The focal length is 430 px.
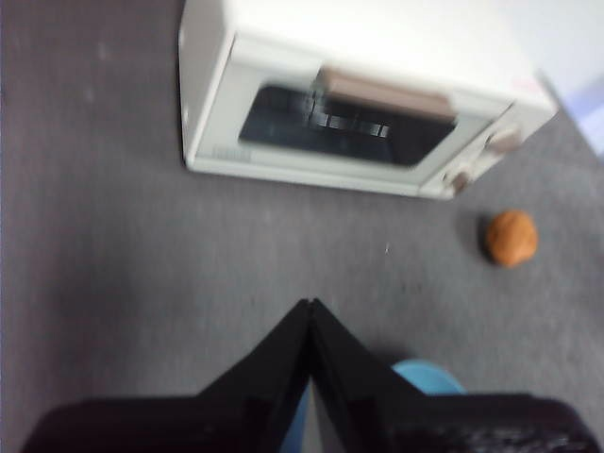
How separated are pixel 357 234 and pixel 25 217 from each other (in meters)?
0.345

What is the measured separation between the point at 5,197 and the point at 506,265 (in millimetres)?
607

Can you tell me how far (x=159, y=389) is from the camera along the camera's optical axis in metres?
0.353

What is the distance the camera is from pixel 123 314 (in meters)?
0.372

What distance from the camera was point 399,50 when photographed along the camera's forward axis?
390mm

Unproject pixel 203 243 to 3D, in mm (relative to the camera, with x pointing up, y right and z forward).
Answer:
(-16, -108, 438)

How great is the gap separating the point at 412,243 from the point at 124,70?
413mm

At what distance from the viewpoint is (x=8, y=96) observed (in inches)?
16.89

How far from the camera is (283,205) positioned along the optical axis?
50.6 cm

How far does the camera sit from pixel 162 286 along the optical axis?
399 millimetres

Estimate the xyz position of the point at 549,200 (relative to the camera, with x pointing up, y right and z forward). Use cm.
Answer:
(4.7, 42.2, 75.6)

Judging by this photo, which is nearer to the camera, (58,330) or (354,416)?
(354,416)

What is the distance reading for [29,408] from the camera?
12.28 inches

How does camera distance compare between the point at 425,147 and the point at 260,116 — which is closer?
the point at 260,116

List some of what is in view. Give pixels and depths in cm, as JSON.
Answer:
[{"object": "oven", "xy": [360, 99], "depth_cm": 36.3}]

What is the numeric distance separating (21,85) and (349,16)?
339 millimetres

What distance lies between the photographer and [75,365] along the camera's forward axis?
1.109 ft

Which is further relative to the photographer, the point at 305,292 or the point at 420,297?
the point at 420,297
